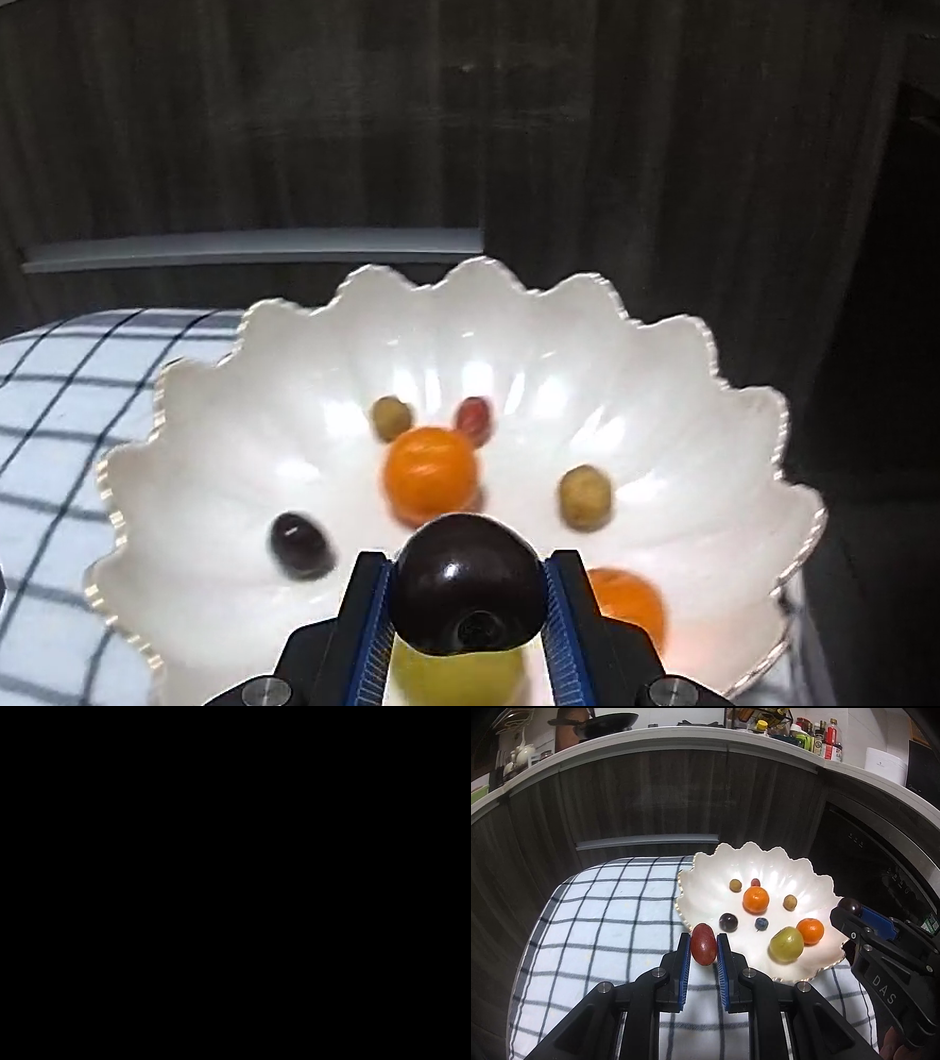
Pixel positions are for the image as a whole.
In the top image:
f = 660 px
The real-world width of the dark round plum at (466, 585) is close to 2.8 cm.
Looking through the camera, the dark round plum at (466, 585) is about 10.7 cm away.
